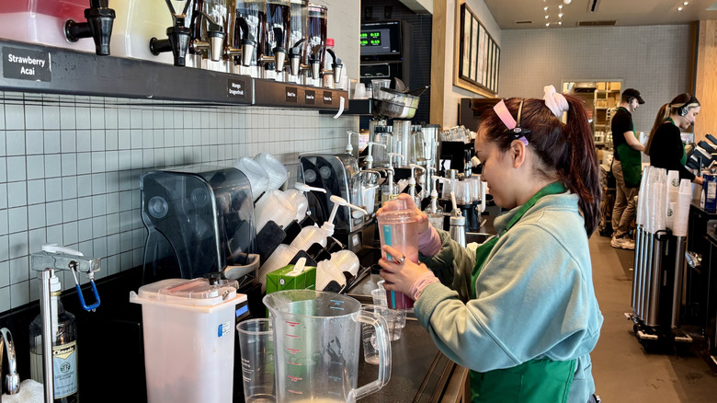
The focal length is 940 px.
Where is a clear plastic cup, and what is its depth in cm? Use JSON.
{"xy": [399, 240], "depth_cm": 220.5}
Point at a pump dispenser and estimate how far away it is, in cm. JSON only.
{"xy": [324, 228], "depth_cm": 265.1}
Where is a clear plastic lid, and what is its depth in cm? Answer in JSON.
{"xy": [189, 291], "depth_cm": 192.0}
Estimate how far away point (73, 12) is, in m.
1.639
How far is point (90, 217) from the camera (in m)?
2.256
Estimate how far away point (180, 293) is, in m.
1.912
